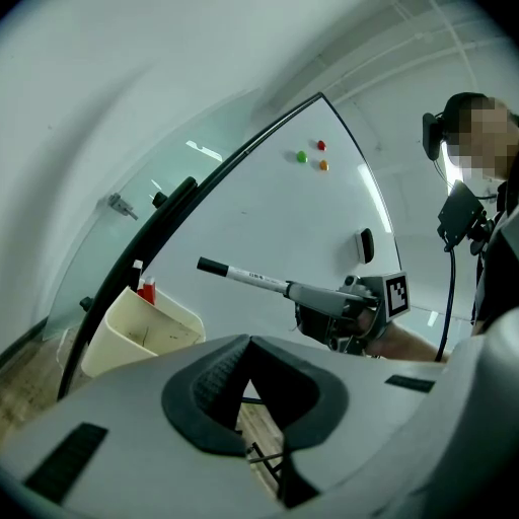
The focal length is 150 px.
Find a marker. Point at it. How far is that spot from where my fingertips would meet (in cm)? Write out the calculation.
Where the fingertips would meet: pixel (260, 328), depth ≈ 11.0 cm
Marker: pixel (206, 266), depth ≈ 18.1 cm
Ahead = object depth - fingertip depth = 18.1 - 11.0 = 7.1 cm
Right of the fingertips ≈ -6.1 cm
Down from the fingertips ≈ -4.4 cm
Distance = sqrt(ahead^2 + right^2 + down^2) = sqrt(7.1^2 + (-6.1)^2 + (-4.4)^2) = 10.3 cm
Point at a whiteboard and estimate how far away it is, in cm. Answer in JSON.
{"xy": [283, 219], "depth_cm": 29.7}
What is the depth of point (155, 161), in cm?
73.4
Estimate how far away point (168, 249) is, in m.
0.21
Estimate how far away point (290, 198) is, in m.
0.30
